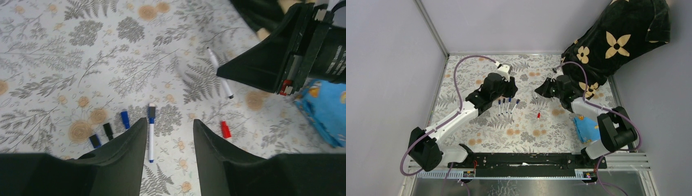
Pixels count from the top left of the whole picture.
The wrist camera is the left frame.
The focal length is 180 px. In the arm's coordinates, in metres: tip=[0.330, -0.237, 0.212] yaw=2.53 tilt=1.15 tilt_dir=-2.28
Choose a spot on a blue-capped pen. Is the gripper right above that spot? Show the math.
Blue-capped pen: pixel (151, 134)
Where the gripper would land: (150, 136)
Offset right in the picture ≈ 0.001 m
Offset up in the picture ≈ 0.003 m
Picture right, in the arm's axes = (cos(yaw), sin(yaw)) = (cos(2.53), sin(2.53)) = (-0.819, 0.574)
Picture up, in the arm's axes = (-sin(yaw), cos(yaw)) = (-0.574, -0.819)
Move = offset right × picture right + offset up × picture up = 0.001 × (-0.819, 0.574) + 0.003 × (-0.574, -0.819) = (-0.003, -0.002) m
Target = tip + move = (0.330, -0.237) + (-0.003, -0.002) = (0.327, -0.239) m
Distance to move = √((-0.003)² + (-0.002)²) = 0.004 m
Lined up (within 0.02 m)? 0.004 < 0.02, so yes
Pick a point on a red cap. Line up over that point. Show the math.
Red cap: pixel (224, 129)
Where the gripper would land: (150, 136)
Offset right in the picture ≈ 0.150 m
Offset up in the picture ≈ 0.016 m
Picture right, in the arm's axes = (cos(yaw), sin(yaw)) = (cos(2.53), sin(2.53)) = (-0.819, 0.574)
Picture up, in the arm's axes = (-sin(yaw), cos(yaw)) = (-0.574, -0.819)
Move = offset right × picture right + offset up × picture up = 0.150 × (-0.819, 0.574) + 0.016 × (-0.574, -0.819) = (-0.132, 0.073) m
Target = tip + move = (0.330, -0.237) + (-0.132, 0.073) = (0.198, -0.164) m
Distance to move = √((-0.132)² + 0.073²) = 0.151 m
Lined up before moving (within 0.02 m)? 0.151 ≥ 0.02, so no
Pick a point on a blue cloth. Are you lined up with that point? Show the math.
Blue cloth: pixel (326, 106)
Where the gripper would land: (150, 136)
Offset right in the picture ≈ 0.410 m
Offset up in the picture ≈ 0.075 m
Picture right, in the arm's axes = (cos(yaw), sin(yaw)) = (cos(2.53), sin(2.53)) = (-0.819, 0.574)
Picture up, in the arm's axes = (-sin(yaw), cos(yaw)) = (-0.574, -0.819)
Move = offset right × picture right + offset up × picture up = 0.410 × (-0.819, 0.574) + 0.075 × (-0.574, -0.819) = (-0.379, 0.174) m
Target = tip + move = (0.330, -0.237) + (-0.379, 0.174) = (-0.049, -0.063) m
Distance to move = √((-0.379)² + 0.174²) = 0.417 m
Lined up (within 0.02 m)? 0.417 ≥ 0.02, so no
